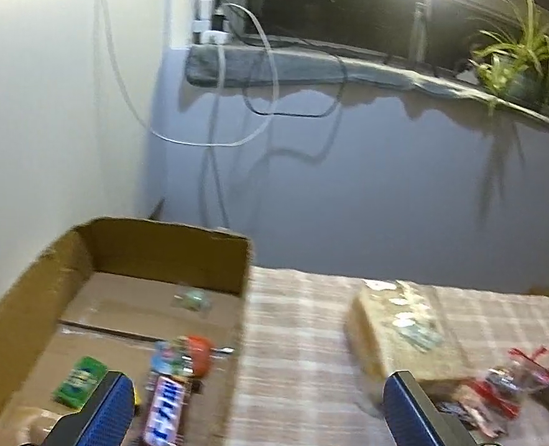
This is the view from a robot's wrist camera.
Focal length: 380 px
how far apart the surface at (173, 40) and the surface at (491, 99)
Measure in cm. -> It comes to 62.8 cm.
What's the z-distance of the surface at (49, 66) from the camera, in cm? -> 31.9 cm, roughly.
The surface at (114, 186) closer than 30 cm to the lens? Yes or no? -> no
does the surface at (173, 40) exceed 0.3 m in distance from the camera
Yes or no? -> yes
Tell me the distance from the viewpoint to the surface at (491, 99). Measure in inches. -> It's 25.4 in away.
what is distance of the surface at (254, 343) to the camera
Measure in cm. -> About 30.5 cm from the camera.
